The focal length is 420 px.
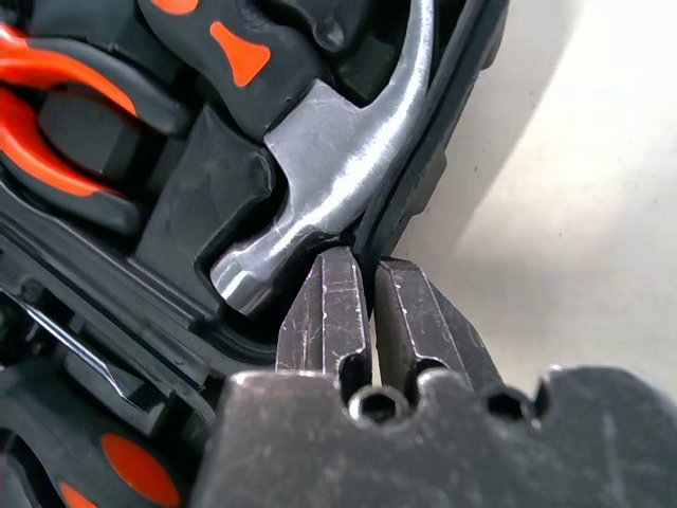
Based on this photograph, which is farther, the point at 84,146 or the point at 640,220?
the point at 84,146

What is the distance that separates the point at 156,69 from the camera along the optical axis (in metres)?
0.133

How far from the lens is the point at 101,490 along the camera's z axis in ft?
0.403

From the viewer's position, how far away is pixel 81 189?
0.438 ft

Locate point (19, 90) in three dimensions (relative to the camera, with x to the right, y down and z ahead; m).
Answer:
(-0.118, -0.060, 0.154)

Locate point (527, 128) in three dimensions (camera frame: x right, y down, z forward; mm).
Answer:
(57, -36, 121)

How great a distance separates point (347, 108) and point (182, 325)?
77mm

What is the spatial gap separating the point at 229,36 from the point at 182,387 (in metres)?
0.101

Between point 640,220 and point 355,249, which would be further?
point 640,220

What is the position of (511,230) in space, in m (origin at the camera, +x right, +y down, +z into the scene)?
(0.053, -0.006, 0.123)

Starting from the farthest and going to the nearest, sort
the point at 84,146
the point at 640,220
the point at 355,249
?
the point at 84,146 > the point at 640,220 > the point at 355,249

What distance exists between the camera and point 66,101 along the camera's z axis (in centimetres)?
13.9

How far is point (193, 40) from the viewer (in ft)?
0.412

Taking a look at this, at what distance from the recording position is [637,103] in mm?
112

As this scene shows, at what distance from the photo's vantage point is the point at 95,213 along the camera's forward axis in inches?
5.24

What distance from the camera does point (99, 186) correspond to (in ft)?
0.439

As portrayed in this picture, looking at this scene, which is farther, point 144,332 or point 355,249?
point 144,332

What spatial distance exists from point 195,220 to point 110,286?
35 millimetres

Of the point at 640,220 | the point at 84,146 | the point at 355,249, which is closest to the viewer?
the point at 355,249

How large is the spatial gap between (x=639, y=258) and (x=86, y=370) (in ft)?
0.557

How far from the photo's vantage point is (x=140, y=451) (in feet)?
0.436

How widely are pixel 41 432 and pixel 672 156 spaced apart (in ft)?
0.666

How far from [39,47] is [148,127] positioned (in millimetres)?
49
